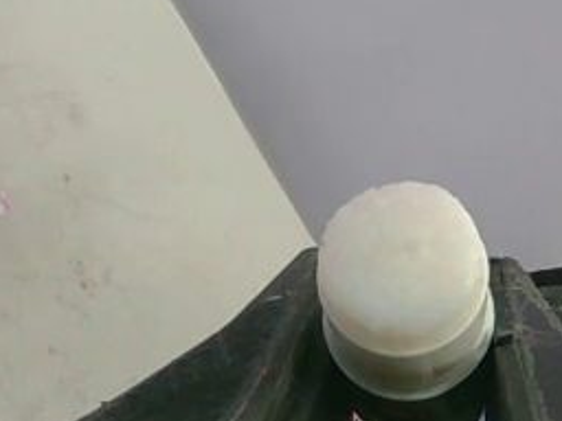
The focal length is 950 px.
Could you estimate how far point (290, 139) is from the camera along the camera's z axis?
893mm

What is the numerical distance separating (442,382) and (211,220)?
659 millimetres

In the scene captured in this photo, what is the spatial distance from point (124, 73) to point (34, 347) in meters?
0.247

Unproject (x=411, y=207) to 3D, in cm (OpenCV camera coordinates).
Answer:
(1.3, 0.0, 9.6)

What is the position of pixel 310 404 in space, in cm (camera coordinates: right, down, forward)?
(0.4, 2.1, 10.6)

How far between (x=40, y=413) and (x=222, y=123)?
1.067ft

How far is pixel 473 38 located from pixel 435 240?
29.05 inches

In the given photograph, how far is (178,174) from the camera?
74.7 centimetres

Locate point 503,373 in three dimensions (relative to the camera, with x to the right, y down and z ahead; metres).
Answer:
(0.023, 0.017, 0.097)

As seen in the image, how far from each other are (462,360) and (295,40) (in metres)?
0.780

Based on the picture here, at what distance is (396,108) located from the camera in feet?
2.774

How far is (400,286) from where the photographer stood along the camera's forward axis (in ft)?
0.305

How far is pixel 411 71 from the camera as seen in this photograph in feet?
2.723

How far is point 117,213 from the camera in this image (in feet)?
2.234

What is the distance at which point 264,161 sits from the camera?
850mm

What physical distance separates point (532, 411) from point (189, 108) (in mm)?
722

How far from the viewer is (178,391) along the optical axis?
0.305ft

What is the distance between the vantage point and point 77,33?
2.376 feet
